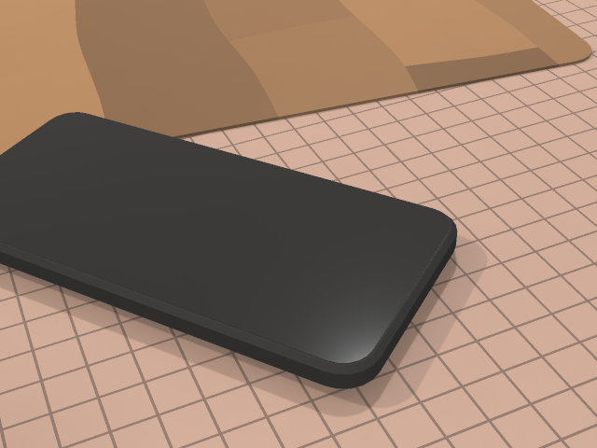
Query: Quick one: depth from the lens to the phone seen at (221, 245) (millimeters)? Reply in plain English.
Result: It's about 246 millimetres away.
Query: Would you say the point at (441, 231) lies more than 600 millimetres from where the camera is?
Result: no
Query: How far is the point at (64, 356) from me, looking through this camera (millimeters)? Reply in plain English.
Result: 227 millimetres from the camera.
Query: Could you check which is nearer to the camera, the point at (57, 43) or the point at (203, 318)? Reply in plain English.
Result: The point at (203, 318), I think.
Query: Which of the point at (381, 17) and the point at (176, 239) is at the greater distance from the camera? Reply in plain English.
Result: The point at (381, 17) is the farther one.
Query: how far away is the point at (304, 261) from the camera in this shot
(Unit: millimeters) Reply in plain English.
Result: Maybe 239 millimetres.
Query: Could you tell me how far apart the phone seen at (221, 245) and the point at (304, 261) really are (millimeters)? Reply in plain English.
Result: Roughly 24 millimetres.
